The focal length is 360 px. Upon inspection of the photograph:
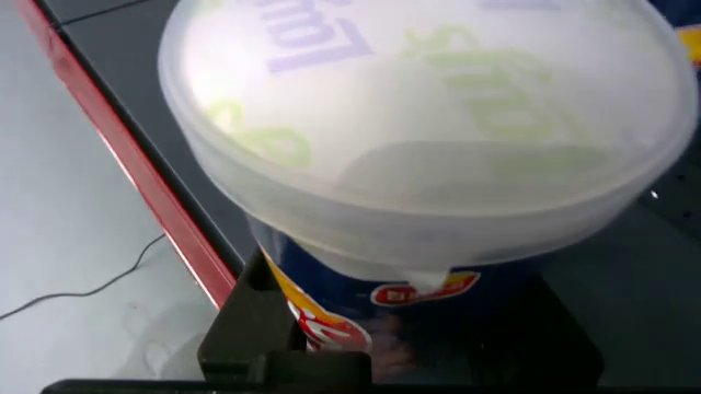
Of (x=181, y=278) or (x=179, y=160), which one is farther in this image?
(x=181, y=278)

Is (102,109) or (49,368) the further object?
(49,368)

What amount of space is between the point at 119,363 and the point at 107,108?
93.8 cm

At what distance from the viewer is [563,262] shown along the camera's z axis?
269 millimetres

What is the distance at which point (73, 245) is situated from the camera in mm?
1131

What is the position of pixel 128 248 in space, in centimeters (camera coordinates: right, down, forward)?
(-69.1, 16.0, 113.3)

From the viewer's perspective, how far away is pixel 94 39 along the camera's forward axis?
38.3 centimetres

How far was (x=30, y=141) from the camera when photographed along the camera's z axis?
51.26 inches

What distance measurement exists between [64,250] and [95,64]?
3.397 ft

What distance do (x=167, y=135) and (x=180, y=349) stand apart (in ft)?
2.954

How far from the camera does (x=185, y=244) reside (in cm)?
28.2

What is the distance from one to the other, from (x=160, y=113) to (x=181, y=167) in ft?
0.230

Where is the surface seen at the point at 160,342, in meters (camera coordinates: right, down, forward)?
(-0.532, 0.406, 1.019)

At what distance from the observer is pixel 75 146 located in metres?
1.304

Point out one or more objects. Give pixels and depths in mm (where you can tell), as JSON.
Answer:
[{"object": "pale floor", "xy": [66, 187], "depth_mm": 1223}, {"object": "dark cable", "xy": [85, 294]}]

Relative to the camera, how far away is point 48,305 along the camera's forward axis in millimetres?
1057

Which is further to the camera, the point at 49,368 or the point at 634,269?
the point at 49,368

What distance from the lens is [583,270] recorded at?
26.7 centimetres
